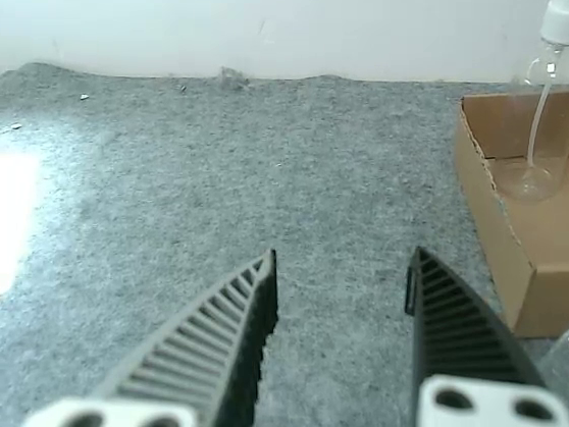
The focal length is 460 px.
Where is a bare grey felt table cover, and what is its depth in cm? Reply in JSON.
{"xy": [204, 163], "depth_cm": 45.2}
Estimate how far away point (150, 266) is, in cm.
35.5
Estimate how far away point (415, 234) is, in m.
0.36
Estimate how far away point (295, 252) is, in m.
0.36
